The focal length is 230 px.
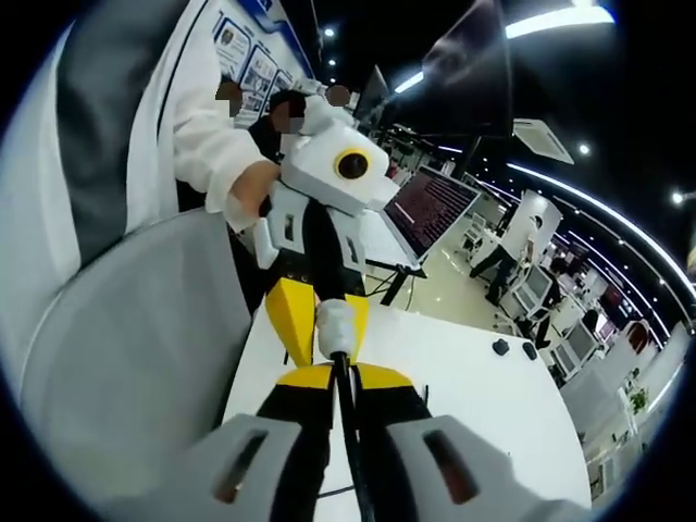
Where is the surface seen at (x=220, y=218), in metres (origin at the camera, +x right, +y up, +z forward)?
(-0.196, 0.068, 0.310)

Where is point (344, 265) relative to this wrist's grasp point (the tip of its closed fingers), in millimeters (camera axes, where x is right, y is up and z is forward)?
(-6, 59, 39)

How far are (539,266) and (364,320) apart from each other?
9.861 feet

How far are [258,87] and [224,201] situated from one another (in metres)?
2.87

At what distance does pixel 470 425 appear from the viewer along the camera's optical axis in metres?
0.36

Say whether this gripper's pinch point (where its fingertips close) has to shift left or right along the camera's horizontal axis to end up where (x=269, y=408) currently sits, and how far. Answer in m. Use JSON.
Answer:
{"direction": "left", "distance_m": 0.031}

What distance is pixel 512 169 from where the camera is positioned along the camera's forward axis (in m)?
4.10

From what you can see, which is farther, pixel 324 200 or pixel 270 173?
pixel 270 173

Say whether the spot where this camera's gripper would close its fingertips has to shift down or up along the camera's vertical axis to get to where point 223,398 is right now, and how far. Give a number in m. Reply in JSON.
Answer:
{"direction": "down", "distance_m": 0.167}

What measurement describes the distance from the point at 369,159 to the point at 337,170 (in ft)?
0.08

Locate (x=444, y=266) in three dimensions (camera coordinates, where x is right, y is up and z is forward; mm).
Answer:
(1554, -74, 3451)

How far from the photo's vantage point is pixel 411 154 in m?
4.48

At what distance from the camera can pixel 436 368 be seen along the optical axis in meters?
0.50

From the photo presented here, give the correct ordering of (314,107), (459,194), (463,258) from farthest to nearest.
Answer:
(463,258) > (459,194) > (314,107)

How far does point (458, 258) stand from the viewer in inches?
164.41

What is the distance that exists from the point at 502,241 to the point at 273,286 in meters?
3.96

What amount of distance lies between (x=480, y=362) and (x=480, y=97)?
27.79 inches

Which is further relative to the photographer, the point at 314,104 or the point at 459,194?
the point at 459,194

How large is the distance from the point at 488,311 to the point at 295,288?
134.35 inches

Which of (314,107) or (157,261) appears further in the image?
(157,261)

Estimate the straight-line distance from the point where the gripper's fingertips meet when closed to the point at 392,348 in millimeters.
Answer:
416

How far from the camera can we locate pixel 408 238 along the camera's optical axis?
2.002 feet

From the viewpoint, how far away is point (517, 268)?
9.421 ft

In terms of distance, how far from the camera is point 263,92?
217.6 centimetres

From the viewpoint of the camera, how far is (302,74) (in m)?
2.79

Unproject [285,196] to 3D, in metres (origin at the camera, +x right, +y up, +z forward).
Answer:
(-0.047, 0.050, 0.164)

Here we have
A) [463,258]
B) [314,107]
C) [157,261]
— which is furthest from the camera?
[463,258]
